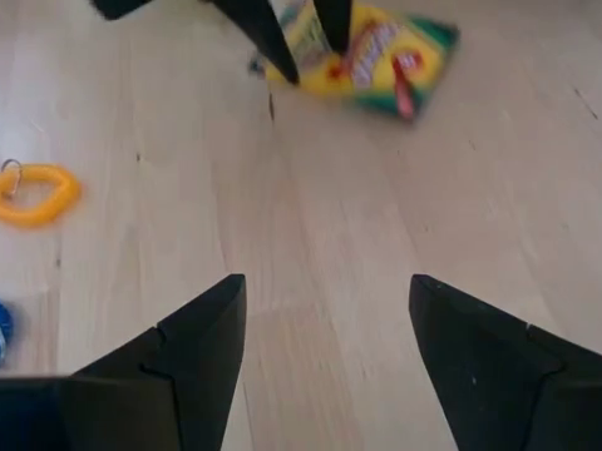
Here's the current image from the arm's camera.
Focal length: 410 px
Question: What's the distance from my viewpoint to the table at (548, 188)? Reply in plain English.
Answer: Its depth is about 0.202 meters.

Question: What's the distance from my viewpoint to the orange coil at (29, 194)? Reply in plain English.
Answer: Its depth is about 0.252 meters.

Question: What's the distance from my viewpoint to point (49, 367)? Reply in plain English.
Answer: Its depth is about 0.204 meters.

